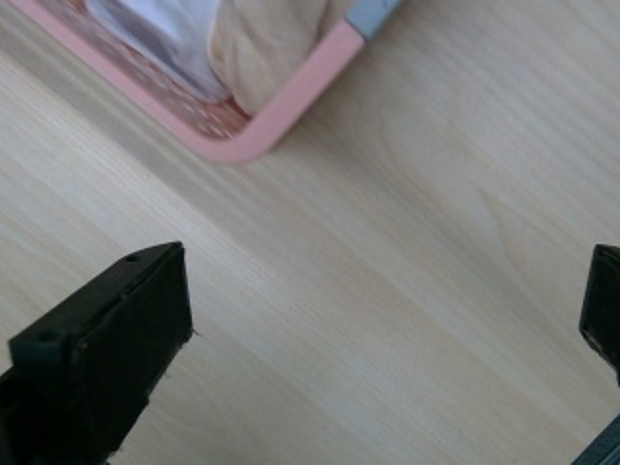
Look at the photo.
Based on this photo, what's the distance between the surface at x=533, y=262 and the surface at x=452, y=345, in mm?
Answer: About 64 millimeters.
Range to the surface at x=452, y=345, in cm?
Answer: Roughly 22.9 centimeters from the viewpoint.
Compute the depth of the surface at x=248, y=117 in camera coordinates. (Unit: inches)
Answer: About 8.8 inches from the camera.
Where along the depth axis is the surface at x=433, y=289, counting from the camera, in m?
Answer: Its depth is about 0.227 meters.
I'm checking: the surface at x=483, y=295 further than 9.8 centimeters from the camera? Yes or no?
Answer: Yes.
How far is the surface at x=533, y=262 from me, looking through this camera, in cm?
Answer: The depth is 22.0 centimeters.
